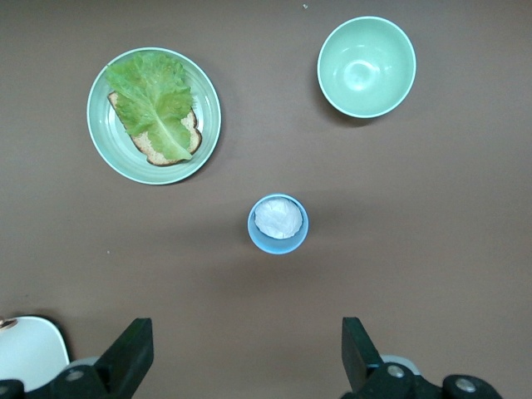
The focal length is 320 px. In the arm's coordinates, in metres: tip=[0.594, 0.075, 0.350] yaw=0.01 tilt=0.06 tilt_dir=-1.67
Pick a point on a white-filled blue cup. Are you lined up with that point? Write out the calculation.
White-filled blue cup: at (272, 245)
Going straight down, the gripper lands at: (263, 213)
Gap right in the picture ≈ 0.012 m
Gap up in the picture ≈ -0.040 m
Picture right, in the arm's axes = (cos(yaw), sin(yaw)) = (cos(0.01), sin(0.01)) = (1.000, 0.010)
Picture up, in the arm's axes = (-sin(yaw), cos(yaw)) = (-0.010, 1.000)
Move = gap right × picture right + gap up × picture up = 0.012 × (1.000, 0.010) + (-0.040) × (-0.010, 1.000) = (0.012, -0.040) m
Target = tip + move = (0.594, 0.075) + (0.012, -0.040) = (0.606, 0.035) m
Length of the move = √(0.012² + (-0.040)²) = 0.042 m
Lined up (within 0.02 m)? 0.042 ≥ 0.02, so no
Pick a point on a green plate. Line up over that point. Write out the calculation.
Green plate: at (111, 140)
Going straight down, the gripper lands at: (263, 213)
Gap right in the picture ≈ -0.232 m
Gap up in the picture ≈ 0.110 m
Picture right, in the arm's axes = (cos(yaw), sin(yaw)) = (cos(0.01), sin(0.01)) = (1.000, 0.010)
Picture up, in the arm's axes = (-sin(yaw), cos(yaw)) = (-0.010, 1.000)
Move = gap right × picture right + gap up × picture up = -0.232 × (1.000, 0.010) + 0.110 × (-0.010, 1.000) = (-0.233, 0.108) m
Target = tip + move = (0.594, 0.075) + (-0.233, 0.108) = (0.361, 0.183) m
Length of the move = √((-0.233)² + 0.108²) = 0.257 m
Already lined up (within 0.02 m)? 0.257 ≥ 0.02, so no
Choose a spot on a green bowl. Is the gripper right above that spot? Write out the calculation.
Green bowl: at (366, 58)
Going straight down, the gripper lands at: (263, 213)
Gap right in the picture ≈ 0.156 m
Gap up in the picture ≈ 0.223 m
Picture right, in the arm's axes = (cos(yaw), sin(yaw)) = (cos(0.01), sin(0.01)) = (1.000, 0.010)
Picture up, in the arm's axes = (-sin(yaw), cos(yaw)) = (-0.010, 1.000)
Move = gap right × picture right + gap up × picture up = 0.156 × (1.000, 0.010) + 0.223 × (-0.010, 1.000) = (0.154, 0.225) m
Target = tip + move = (0.594, 0.075) + (0.154, 0.225) = (0.748, 0.300) m
Length of the move = √(0.154² + 0.225²) = 0.273 m
Lined up (within 0.02 m)? 0.273 ≥ 0.02, so no
